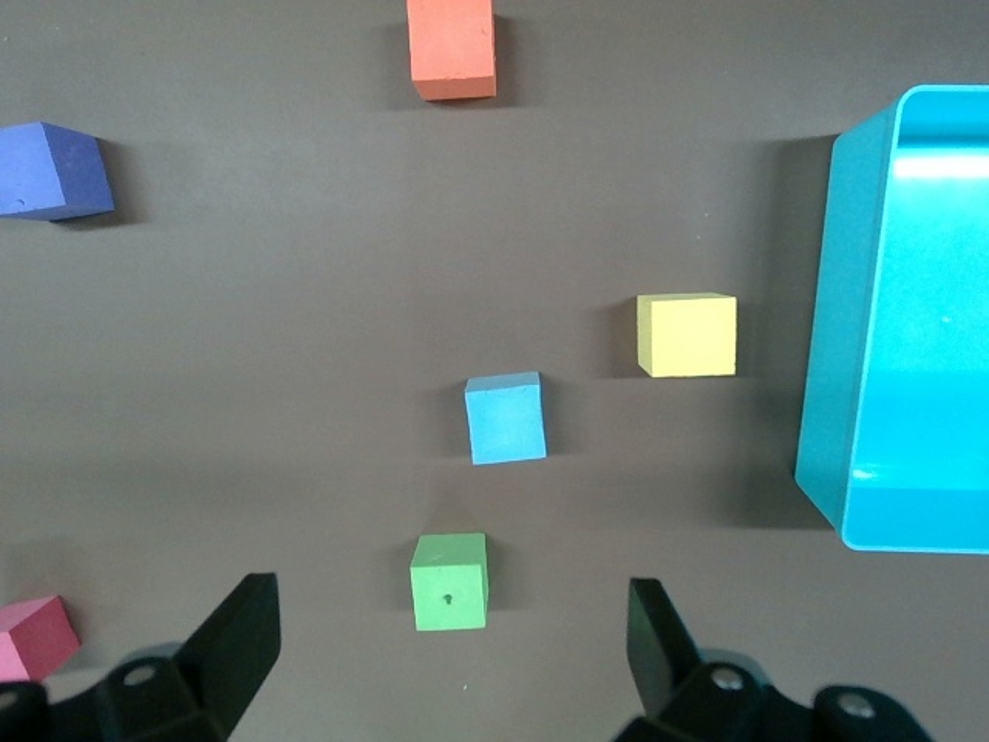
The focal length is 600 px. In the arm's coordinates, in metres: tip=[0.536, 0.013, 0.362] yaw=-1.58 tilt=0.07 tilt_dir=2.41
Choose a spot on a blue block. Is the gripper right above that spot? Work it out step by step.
Blue block: pixel (502, 402)
Where the gripper would land: (500, 372)
Error right in the picture ≈ 0.003 m
Error up in the picture ≈ -0.016 m
Picture right, in the arm's axes = (cos(yaw), sin(yaw)) = (cos(-1.58), sin(-1.58)) = (-0.009, -1.000)
Picture up, in the arm's axes = (-sin(yaw), cos(yaw)) = (1.000, -0.009)
Move = error right × picture right + error up × picture up = 0.003 × (-0.009, -1.000) + (-0.016) × (1.000, -0.009) = (-0.016, -0.003) m
New position = tip + move = (0.536, 0.013) + (-0.016, -0.003) = (0.520, 0.010) m
Distance to move = √((-0.016)² + (-0.003)²) = 0.016 m
Lined up (within 0.02 m)? 0.016 < 0.02, so yes
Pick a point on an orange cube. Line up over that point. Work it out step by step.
Orange cube: pixel (452, 31)
Where the gripper would land: (500, 372)
Error right in the picture ≈ -0.030 m
Error up in the picture ≈ 0.253 m
Picture right, in the arm's axes = (cos(yaw), sin(yaw)) = (cos(-1.58), sin(-1.58)) = (-0.009, -1.000)
Picture up, in the arm's axes = (-sin(yaw), cos(yaw)) = (1.000, -0.009)
Move = error right × picture right + error up × picture up = -0.030 × (-0.009, -1.000) + 0.253 × (1.000, -0.009) = (0.253, 0.028) m
New position = tip + move = (0.536, 0.013) + (0.253, 0.028) = (0.789, 0.041) m
Distance to move = √(0.253² + 0.028²) = 0.255 m
Lined up before moving (within 0.02 m)? 0.255 ≥ 0.02, so no
